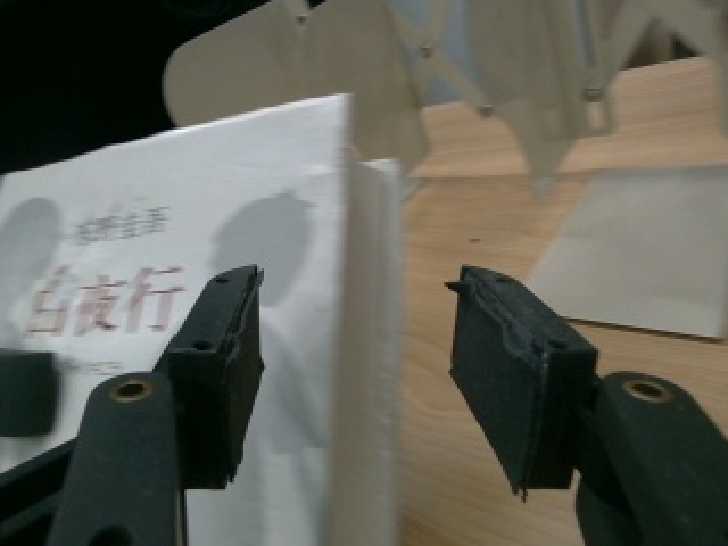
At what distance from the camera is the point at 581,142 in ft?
1.190

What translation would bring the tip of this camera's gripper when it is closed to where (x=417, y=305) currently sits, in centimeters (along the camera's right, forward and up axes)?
(3.1, 17.0, -1.2)

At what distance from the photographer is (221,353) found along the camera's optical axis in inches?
2.90

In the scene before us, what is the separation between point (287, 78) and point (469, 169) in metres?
0.163

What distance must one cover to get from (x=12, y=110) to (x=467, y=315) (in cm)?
79.2

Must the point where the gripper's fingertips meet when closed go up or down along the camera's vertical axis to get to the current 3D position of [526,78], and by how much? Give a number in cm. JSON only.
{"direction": "up", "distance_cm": 10.7}

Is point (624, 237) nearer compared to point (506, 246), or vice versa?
point (624, 237)

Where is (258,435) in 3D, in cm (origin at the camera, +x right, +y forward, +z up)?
(-2.6, 12.0, -4.0)

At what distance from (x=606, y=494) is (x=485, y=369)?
2.7 centimetres

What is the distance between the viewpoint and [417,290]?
0.295 meters

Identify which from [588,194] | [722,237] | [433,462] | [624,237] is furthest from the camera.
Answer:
[588,194]

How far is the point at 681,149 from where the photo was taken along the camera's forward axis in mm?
307

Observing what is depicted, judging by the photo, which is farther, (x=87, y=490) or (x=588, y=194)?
(x=588, y=194)

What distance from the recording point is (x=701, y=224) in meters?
0.248

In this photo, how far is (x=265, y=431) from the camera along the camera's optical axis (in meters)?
0.121

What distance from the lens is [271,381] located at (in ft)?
0.412

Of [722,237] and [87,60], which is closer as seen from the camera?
[722,237]

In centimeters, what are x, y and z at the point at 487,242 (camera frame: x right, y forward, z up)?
(7.4, 30.8, 1.9)

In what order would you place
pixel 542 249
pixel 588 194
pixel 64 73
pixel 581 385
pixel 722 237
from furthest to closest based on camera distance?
pixel 64 73, pixel 588 194, pixel 542 249, pixel 722 237, pixel 581 385

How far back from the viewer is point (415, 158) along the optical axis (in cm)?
38.2

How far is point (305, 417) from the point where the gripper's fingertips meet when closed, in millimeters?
33

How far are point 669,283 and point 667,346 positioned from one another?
35mm

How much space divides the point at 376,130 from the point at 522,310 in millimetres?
291

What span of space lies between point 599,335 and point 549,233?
8.6 cm

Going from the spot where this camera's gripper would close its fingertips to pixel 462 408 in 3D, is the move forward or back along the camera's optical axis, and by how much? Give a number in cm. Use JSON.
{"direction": "forward", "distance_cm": 10.4}

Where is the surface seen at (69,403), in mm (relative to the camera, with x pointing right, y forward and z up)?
(-85, 135, -38)

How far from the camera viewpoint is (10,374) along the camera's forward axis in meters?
0.125
